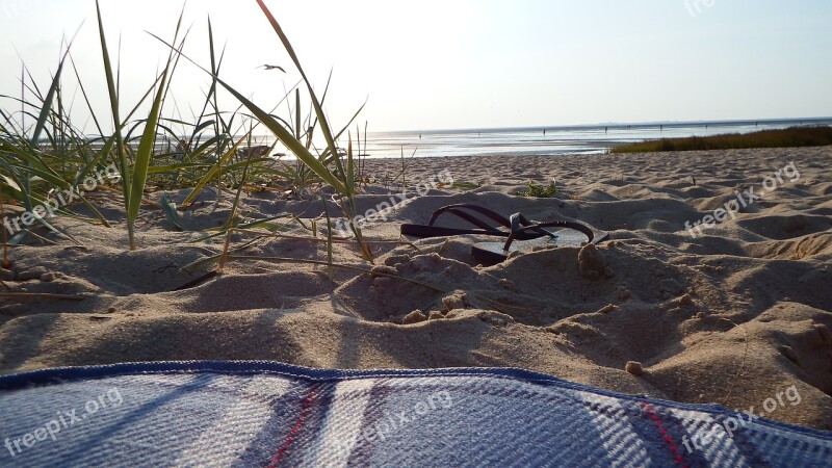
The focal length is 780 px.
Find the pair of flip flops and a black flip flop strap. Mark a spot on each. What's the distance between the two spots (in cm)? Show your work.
Pair of flip flops: at (514, 236), depth ≈ 120.4 cm
Black flip flop strap: at (550, 225), depth ≈ 126.8 cm
Gap across the image ≈ 7.0 cm
Depth gap = 126.8 - 120.4 = 6.4 cm
Total distance = sqrt(gap across the image^2 + depth gap^2) = sqrt(7.0^2 + 6.4^2) = 9.5 cm
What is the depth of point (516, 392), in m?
0.65
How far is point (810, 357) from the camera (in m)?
0.82
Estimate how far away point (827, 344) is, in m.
0.84
